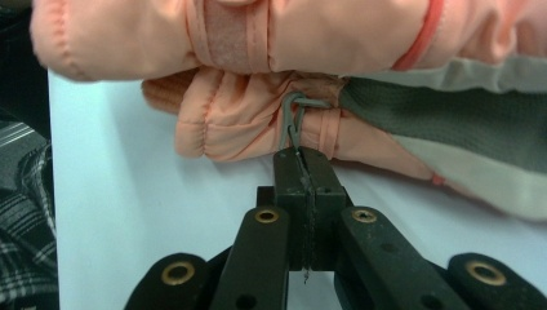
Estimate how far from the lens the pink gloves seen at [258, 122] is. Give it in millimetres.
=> roughly 122 mm
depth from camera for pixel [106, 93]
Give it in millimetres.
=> roughly 175 mm
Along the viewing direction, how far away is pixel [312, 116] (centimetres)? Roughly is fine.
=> roughly 12 cm
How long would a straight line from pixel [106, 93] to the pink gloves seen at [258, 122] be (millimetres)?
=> roughly 115 mm
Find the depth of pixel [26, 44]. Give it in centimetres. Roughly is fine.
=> roughly 25 cm
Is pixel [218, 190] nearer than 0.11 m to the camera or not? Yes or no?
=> no
